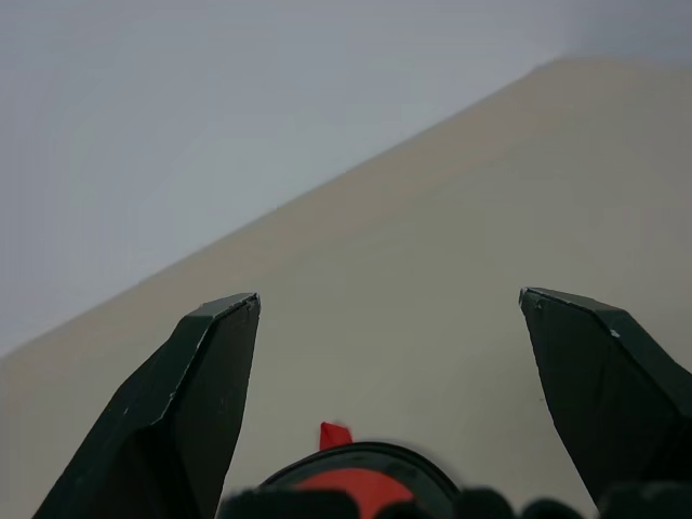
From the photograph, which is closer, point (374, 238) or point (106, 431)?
point (106, 431)

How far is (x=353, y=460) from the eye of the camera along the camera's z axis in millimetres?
241

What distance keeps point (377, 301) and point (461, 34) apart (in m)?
0.438

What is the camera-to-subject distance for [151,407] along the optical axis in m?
0.059

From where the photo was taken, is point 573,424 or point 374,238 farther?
point 374,238

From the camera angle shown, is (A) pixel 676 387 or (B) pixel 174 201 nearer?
(A) pixel 676 387

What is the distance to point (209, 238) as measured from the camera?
63.0 centimetres

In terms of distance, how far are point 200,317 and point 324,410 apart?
226 mm

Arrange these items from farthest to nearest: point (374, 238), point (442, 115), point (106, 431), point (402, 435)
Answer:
1. point (442, 115)
2. point (374, 238)
3. point (402, 435)
4. point (106, 431)

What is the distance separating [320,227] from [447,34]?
0.330 meters

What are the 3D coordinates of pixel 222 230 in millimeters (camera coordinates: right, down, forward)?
(-174, -41, 629)

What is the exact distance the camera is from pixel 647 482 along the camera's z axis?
6.3 cm

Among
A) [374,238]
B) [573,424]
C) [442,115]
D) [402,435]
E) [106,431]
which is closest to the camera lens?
[106,431]

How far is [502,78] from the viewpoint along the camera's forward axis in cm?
57.1

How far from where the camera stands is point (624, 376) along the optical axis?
0.218 ft

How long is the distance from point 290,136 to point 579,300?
0.555m

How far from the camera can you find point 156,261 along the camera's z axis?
0.629 metres

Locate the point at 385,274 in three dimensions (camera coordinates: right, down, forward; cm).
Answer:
(3.8, 1.3, 36.4)

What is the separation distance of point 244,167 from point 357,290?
31.8 centimetres

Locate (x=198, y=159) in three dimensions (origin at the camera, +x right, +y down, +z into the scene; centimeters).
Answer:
(-19.5, -13.7, 58.5)

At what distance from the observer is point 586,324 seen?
7.6 cm

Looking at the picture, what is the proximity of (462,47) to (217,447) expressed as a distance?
2.141 feet

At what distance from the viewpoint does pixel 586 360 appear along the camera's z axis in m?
0.076
